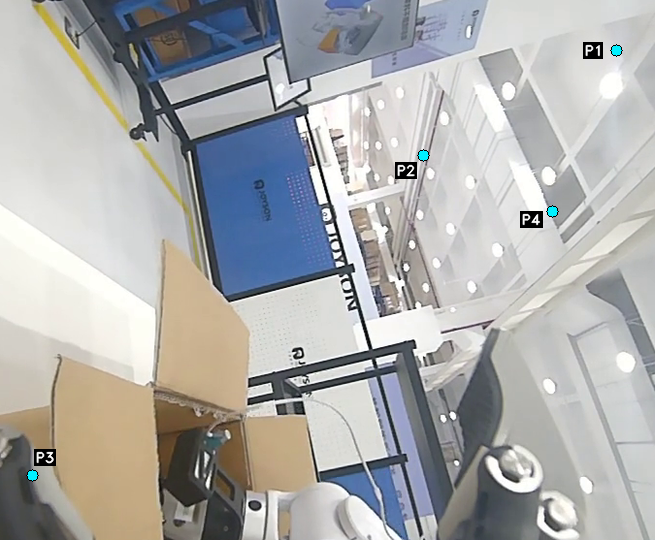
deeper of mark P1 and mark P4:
mark P4
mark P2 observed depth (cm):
605
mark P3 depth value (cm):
7
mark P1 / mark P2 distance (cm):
211
